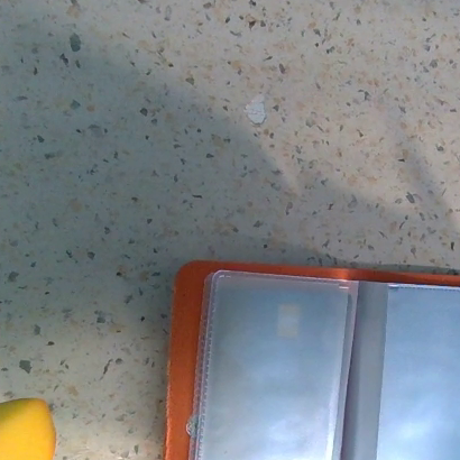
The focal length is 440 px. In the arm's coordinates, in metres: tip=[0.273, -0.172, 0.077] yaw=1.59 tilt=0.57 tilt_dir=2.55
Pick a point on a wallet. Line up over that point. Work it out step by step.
Wallet: pixel (273, 401)
Spot straight below the gripper: (216, 372)
Error right in the image ≈ 0.020 m
Error up in the image ≈ -0.012 m
Image right, in the arm's axes = (cos(yaw), sin(yaw)) = (cos(1.59), sin(1.59)) = (-0.019, 1.000)
Image up, in the arm's axes = (-sin(yaw), cos(yaw)) = (-1.000, -0.019)
Move = error right * image right + error up * image up = 0.020 * (-0.019, 1.000) + (-0.012) * (-1.000, -0.019) = (0.012, 0.020) m
Goal = tip + move = (0.273, -0.172) + (0.012, 0.020) = (0.285, -0.152) m
Length of the move = sqrt(0.012^2 + 0.020^2) = 0.023 m
Lined up already (within 0.02 m)? 0.023 >= 0.02, so no
